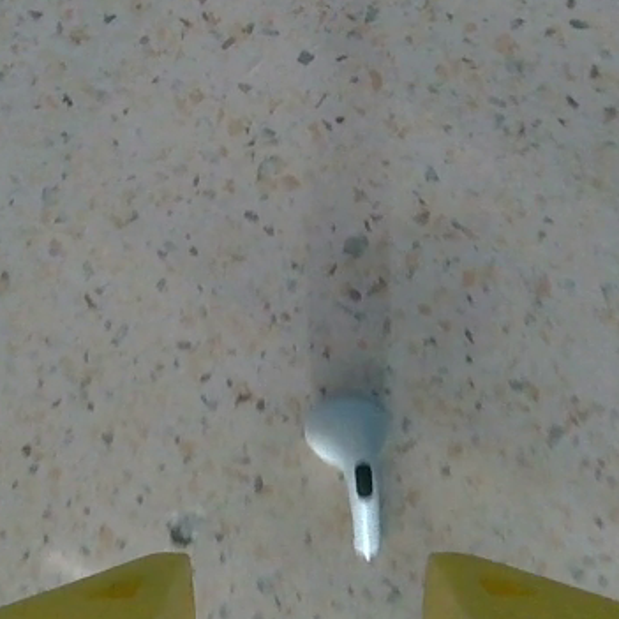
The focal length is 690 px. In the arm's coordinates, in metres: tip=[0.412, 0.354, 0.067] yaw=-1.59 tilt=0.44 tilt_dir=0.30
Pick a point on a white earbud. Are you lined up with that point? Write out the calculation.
White earbud: pixel (348, 434)
Spot straight below the gripper: (339, 492)
Gap right in the picture: about 0.003 m
Gap up in the picture: about 0.012 m
Picture right, in the arm's axes = (cos(yaw), sin(yaw)) = (cos(-1.59), sin(-1.59)) = (-0.019, -1.000)
Picture up, in the arm's axes = (-sin(yaw), cos(yaw)) = (1.000, -0.019)
Move = gap right * picture right + gap up * picture up = 0.003 * (-0.019, -1.000) + 0.012 * (1.000, -0.019) = (0.012, -0.003) m
Goal = tip + move = (0.412, 0.354) + (0.012, -0.003) = (0.424, 0.351) m
Distance to move = sqrt(0.012^2 + (-0.003)^2) = 0.012 m
Lined up (within 0.02 m)? 0.012 < 0.02, so yes
